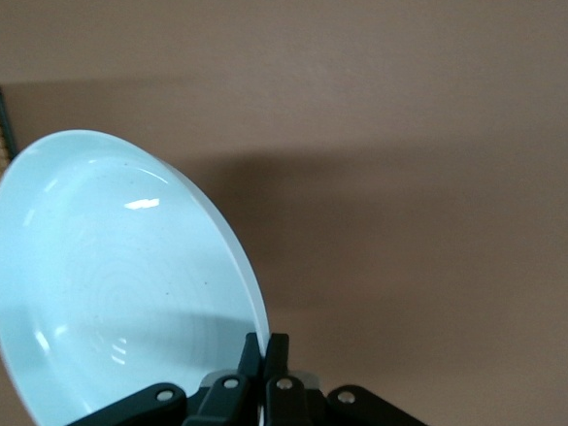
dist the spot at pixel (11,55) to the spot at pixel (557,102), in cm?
62.5 cm

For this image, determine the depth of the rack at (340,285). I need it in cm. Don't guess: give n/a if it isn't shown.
n/a

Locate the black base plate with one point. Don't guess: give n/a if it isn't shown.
n/a

